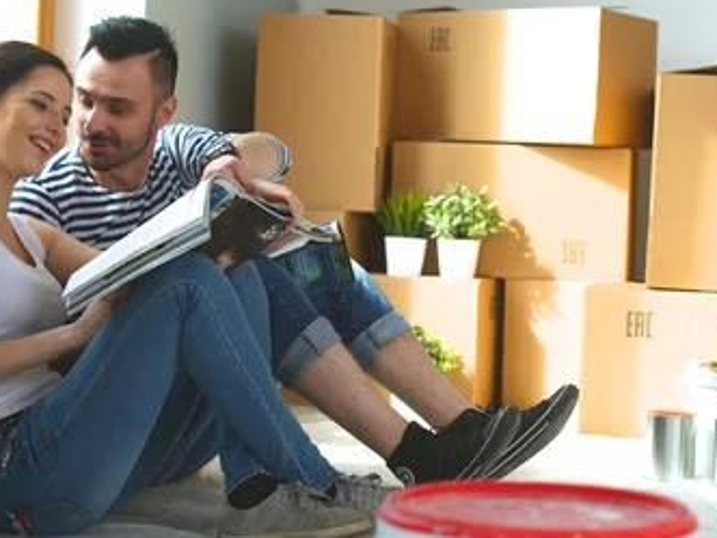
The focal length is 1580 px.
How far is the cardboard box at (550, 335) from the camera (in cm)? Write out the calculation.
Opposite edges: (536, 280), (530, 404)
Physical span ≈ 29.9 cm
Span in pixels = √((536 − 530)² + (404 − 280)²) = 124 px
Depth = focal length × physical span / span in pixels = 1580 × 29.9 / 124 = 381.0 cm
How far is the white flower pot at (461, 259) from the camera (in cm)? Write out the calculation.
Opposite edges: (437, 254), (480, 254)
Physical span ≈ 10.3 cm
Span in pixels = 480 − 437 = 43 px
Depth = focal length × physical span / span in pixels = 1580 × 10.3 / 43 = 378.5 cm
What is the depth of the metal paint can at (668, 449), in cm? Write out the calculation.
Opposite edges: (670, 410), (672, 480)
Physical span ≈ 13.2 cm
Span in pixels = √((672 − 670)² + (480 − 410)²) = 70 px
Depth = focal length × physical span / span in pixels = 1580 × 13.2 / 70 = 297.9 cm
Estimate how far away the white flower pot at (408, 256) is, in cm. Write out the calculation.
Opposite edges: (383, 249), (427, 249)
Physical span ≈ 10.5 cm
Span in pixels = 427 − 383 = 44 px
Depth = focal length × physical span / span in pixels = 1580 × 10.5 / 44 = 377.0 cm
